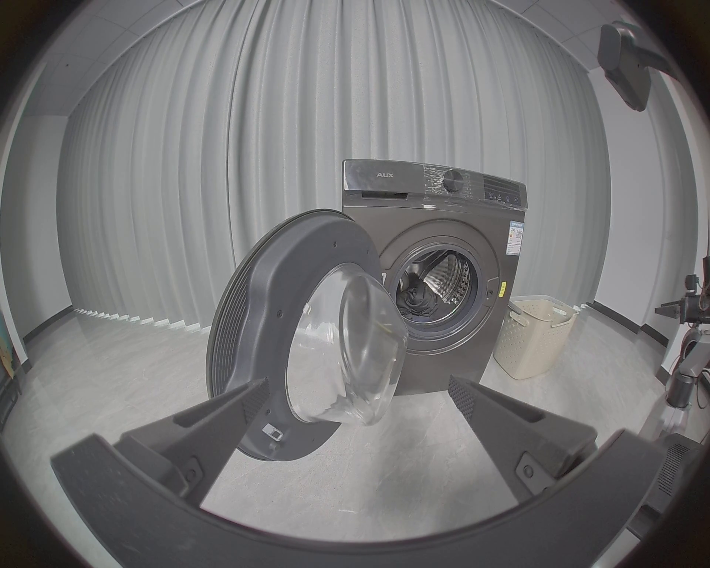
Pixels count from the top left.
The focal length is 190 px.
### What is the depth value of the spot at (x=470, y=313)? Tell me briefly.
Roughly 59.9 centimeters.

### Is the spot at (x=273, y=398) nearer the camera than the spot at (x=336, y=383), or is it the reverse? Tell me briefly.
The spot at (x=273, y=398) is nearer.

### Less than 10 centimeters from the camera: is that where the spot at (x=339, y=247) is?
No

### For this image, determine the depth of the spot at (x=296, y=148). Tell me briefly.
Depth: 83.0 centimeters.

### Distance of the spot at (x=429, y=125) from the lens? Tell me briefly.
Its depth is about 81.8 centimeters.

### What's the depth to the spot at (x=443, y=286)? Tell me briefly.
It's roughly 74.6 centimeters from the lens.

